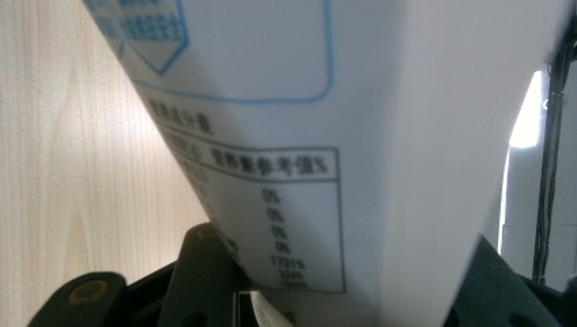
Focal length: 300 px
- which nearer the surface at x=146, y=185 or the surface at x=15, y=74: The surface at x=15, y=74
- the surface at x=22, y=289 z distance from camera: 5.5 inches
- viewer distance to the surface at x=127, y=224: 8.7 inches
